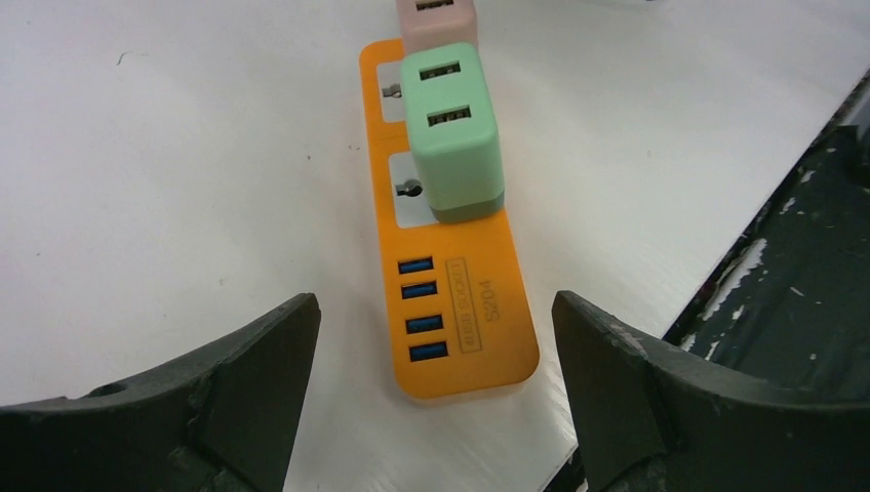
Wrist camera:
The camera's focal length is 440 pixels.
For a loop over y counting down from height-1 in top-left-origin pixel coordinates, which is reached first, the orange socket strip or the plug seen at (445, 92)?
the orange socket strip
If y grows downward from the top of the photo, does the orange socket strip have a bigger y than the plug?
yes
